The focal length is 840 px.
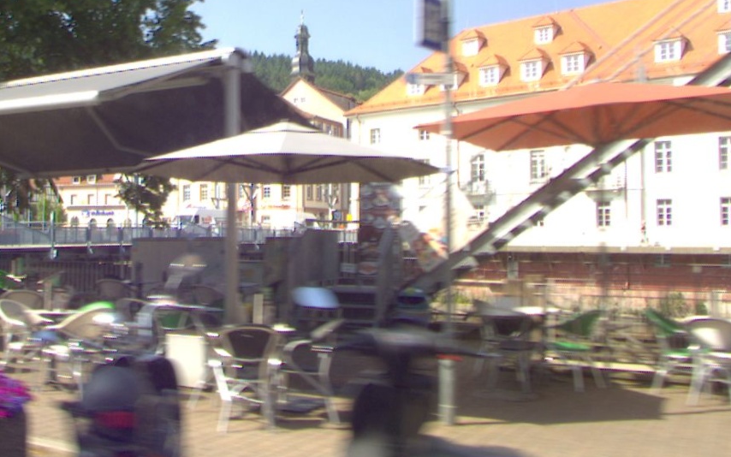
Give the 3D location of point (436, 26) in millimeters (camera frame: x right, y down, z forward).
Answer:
(545, -1562, 6986)

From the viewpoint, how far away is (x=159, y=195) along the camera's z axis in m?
16.2

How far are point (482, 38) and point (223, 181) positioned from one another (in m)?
64.8

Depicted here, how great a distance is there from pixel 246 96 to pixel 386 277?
122 inches

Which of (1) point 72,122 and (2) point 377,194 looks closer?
(1) point 72,122

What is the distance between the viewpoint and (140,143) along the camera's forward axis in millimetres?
12370

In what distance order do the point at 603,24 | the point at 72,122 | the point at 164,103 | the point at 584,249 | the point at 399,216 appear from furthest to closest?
1. the point at 603,24
2. the point at 584,249
3. the point at 399,216
4. the point at 72,122
5. the point at 164,103

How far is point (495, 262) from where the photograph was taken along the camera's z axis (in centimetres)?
1268

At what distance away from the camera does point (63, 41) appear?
13.2m

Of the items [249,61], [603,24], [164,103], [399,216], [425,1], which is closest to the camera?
[425,1]

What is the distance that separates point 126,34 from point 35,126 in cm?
268

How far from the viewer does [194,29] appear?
16.0 metres

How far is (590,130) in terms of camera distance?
35.2 ft

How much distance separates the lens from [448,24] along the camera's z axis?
7.16 meters

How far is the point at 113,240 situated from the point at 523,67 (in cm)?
3767

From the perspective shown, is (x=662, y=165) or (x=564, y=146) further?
(x=662, y=165)

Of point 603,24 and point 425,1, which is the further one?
point 603,24

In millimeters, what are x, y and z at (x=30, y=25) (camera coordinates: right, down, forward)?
(-5162, -3038, 12271)

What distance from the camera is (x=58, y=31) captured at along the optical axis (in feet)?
45.7

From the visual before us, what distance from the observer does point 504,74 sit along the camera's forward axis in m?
67.0

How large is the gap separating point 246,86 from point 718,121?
5.28 metres

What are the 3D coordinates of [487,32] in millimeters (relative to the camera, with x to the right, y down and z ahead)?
(9694, -15601, 72855)

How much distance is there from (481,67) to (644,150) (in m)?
55.8
